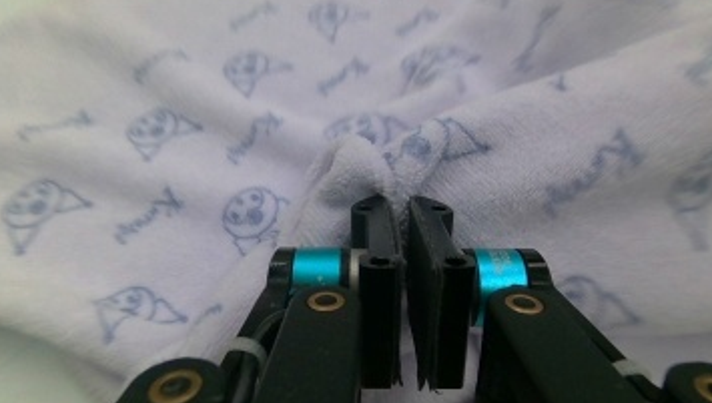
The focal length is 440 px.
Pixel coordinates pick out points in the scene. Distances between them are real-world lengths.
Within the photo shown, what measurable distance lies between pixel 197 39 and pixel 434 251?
0.175m

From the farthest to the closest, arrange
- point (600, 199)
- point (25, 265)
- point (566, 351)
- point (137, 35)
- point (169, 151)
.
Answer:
point (137, 35)
point (169, 151)
point (25, 265)
point (600, 199)
point (566, 351)

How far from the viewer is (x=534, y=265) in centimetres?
8.3

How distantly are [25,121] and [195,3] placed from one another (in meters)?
0.097

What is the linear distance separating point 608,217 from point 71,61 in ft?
0.737

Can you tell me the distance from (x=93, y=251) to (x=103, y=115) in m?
0.064

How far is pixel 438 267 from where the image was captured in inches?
3.06

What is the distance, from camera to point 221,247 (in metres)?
0.149

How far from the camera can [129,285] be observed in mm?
141

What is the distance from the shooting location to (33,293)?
0.457 ft

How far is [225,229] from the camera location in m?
0.153

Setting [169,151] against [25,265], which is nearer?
[25,265]

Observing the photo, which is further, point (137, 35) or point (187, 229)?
point (137, 35)

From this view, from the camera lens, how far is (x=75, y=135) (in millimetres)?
174

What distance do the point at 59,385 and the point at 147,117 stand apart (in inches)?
4.08

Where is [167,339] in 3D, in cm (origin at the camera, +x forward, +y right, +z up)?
(13.0, -5.7, -4.2)

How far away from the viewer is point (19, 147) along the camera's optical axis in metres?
0.171

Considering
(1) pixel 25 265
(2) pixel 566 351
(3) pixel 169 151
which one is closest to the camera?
(2) pixel 566 351

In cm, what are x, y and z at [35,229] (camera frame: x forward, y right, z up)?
(15.1, -11.3, -1.0)

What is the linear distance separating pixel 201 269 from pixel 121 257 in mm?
28

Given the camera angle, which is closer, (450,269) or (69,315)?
(450,269)

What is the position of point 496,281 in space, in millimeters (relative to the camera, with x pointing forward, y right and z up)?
(81, 26, -15)

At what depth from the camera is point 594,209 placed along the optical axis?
0.124 m
